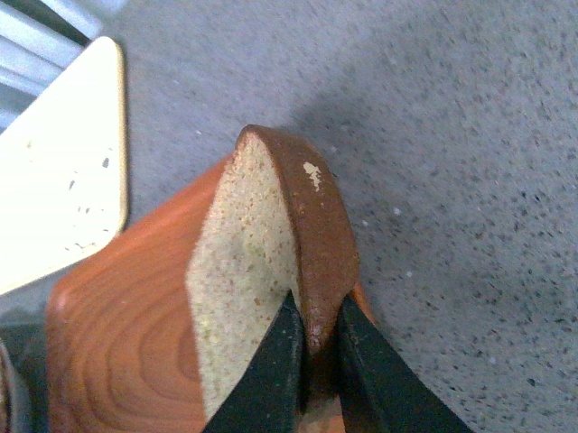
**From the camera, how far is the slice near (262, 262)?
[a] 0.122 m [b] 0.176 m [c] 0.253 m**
[a] 0.122 m

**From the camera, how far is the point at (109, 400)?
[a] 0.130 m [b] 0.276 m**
[b] 0.276 m

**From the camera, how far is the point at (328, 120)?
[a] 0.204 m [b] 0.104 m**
[a] 0.204 m

